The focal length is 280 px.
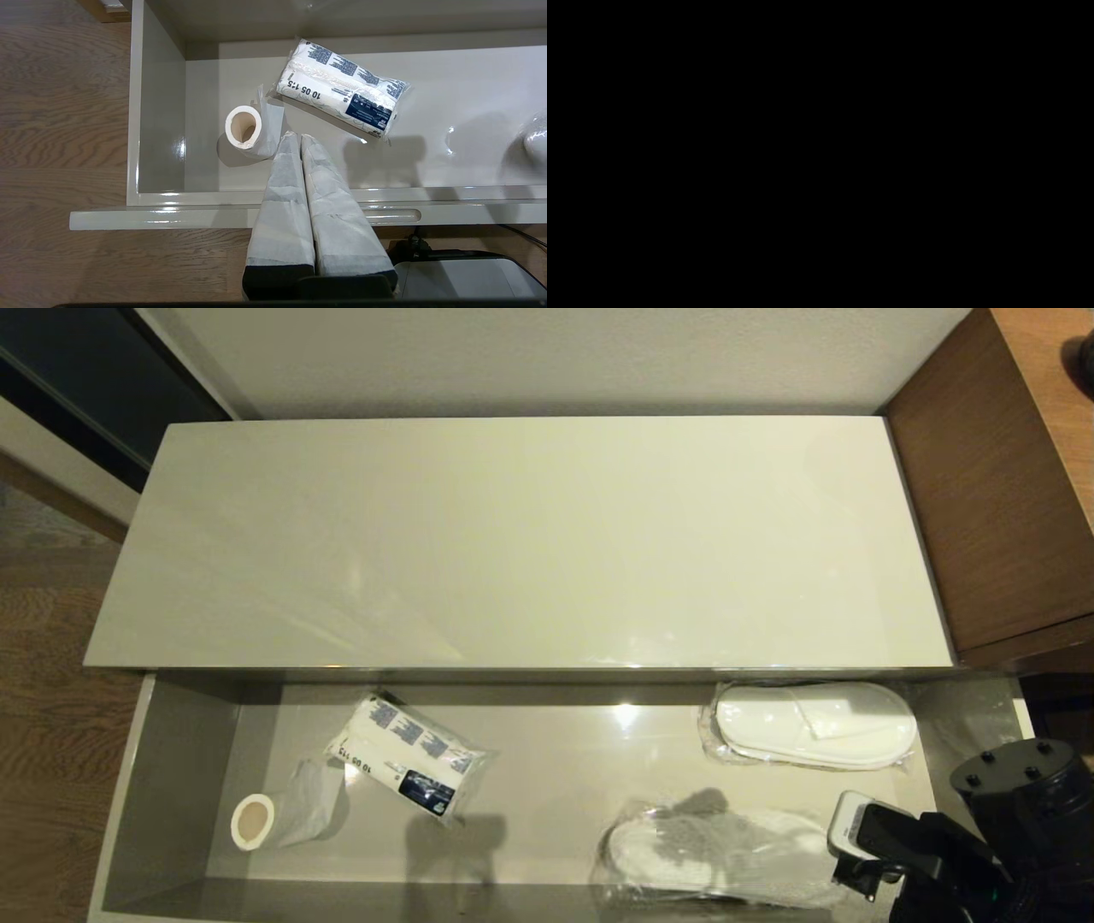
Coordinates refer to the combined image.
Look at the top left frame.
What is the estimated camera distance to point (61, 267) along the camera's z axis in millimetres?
905

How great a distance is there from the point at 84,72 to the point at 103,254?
0.64 metres

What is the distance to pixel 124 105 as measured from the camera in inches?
37.69

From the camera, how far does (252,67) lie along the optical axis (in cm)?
51.6

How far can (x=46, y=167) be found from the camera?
37.25 inches

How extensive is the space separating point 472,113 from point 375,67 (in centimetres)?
18.8

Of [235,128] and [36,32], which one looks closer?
[235,128]

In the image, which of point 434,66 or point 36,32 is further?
point 36,32

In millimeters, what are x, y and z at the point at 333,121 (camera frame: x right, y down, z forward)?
(109, -66, 499)

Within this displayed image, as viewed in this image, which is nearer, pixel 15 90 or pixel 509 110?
pixel 509 110

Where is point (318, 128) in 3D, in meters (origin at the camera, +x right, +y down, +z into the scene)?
(0.081, -0.053, 0.498)

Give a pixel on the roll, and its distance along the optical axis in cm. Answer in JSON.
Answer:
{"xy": [245, 130], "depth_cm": 43.1}

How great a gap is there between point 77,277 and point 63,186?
1.002 feet

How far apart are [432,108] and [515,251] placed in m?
0.66

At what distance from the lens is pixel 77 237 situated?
89.4 centimetres

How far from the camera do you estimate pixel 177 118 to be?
472 millimetres

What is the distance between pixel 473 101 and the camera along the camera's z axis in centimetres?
49.0

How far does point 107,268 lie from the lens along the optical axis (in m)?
0.89
